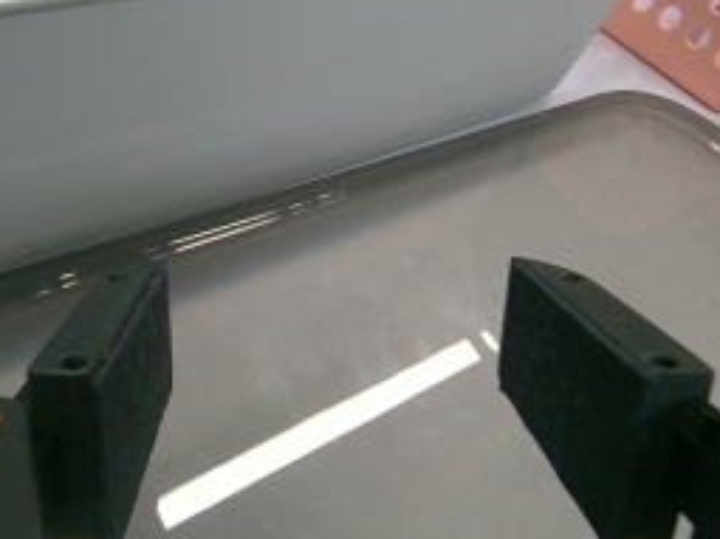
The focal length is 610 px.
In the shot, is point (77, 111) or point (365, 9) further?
point (365, 9)

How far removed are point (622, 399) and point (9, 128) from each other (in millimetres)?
111

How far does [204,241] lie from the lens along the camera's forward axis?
16.8cm

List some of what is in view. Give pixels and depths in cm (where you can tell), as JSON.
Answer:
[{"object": "white divided organizer", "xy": [100, 111], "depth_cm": 11.9}, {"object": "shiny metal tray", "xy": [523, 255]}]

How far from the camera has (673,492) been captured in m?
0.074

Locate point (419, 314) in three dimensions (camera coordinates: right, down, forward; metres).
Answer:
(0.016, 0.012, 0.173)

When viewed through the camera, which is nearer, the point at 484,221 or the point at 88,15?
the point at 88,15

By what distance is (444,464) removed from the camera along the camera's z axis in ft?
0.484

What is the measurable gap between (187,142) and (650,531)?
0.117 m

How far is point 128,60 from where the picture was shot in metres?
0.114

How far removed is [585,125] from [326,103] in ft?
0.439

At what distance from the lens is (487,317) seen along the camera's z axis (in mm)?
179

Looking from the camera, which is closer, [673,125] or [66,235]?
[66,235]

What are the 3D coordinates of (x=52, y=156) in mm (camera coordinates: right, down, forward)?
(-65, -24, 121)

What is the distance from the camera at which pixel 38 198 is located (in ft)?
0.418

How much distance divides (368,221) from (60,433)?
0.452 ft

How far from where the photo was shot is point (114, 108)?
0.121 metres

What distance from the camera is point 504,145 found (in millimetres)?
233
